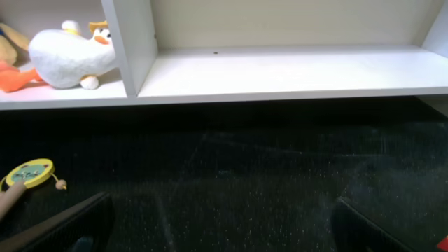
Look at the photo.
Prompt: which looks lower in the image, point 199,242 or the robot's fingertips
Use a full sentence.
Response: Point 199,242 is lower in the image.

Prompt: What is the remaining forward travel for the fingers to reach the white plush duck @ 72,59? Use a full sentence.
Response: The white plush duck @ 72,59 lies ahead of the gripper tips, along the gripper axis, by 8.5 inches.

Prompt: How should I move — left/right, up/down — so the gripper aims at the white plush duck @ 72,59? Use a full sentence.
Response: The alignment correction needed for the white plush duck @ 72,59 in the gripper's own frame is 7.6 inches to the left and 0.6 inches up.

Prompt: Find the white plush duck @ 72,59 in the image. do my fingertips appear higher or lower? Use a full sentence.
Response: The fingertips are lower in the image.

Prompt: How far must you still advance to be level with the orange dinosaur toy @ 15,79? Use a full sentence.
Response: The forward offset of the orange dinosaur toy @ 15,79 from the gripper's fingertips along the tool axis is 8.6 inches.

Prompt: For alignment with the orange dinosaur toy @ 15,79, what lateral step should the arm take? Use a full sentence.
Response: Lining my fingers up with the orange dinosaur toy @ 15,79 takes a sideways move of 11.0 inches to the left.

